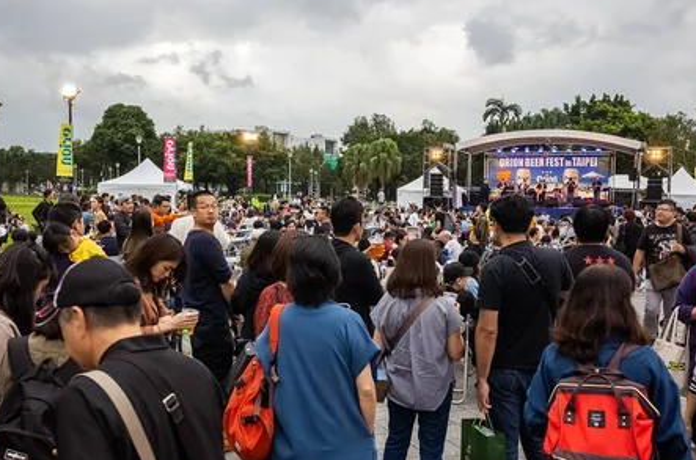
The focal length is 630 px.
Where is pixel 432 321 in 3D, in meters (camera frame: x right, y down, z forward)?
(0.50, 0.54, 3.72)

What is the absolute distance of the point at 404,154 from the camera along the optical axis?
69.0 metres

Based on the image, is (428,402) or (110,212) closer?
(428,402)

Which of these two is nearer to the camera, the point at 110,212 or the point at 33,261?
the point at 33,261

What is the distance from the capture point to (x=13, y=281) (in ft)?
9.02

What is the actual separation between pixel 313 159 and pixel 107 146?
82.2ft

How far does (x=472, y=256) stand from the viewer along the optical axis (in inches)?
275

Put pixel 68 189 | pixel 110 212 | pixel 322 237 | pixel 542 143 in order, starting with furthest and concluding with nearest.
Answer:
1. pixel 542 143
2. pixel 68 189
3. pixel 110 212
4. pixel 322 237

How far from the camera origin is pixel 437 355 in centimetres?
370

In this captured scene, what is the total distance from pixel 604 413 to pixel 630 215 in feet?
27.1

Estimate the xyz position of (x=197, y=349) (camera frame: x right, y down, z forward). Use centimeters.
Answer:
(-113, 89, 472)

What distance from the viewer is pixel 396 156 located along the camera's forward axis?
63.1 m

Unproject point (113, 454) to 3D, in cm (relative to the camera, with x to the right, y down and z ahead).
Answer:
(-58, 55, 156)

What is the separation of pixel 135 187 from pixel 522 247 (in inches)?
1032

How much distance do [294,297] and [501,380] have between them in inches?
62.5

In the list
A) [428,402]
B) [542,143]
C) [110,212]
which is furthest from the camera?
[542,143]

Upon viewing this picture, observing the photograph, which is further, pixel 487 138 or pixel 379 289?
pixel 487 138

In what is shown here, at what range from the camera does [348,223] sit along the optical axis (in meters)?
4.09

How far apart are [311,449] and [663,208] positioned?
5.25 metres

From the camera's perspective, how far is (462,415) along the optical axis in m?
5.94

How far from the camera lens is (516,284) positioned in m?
3.52

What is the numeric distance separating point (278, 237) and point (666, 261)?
13.3 feet

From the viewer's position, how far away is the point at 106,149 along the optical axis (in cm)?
7705
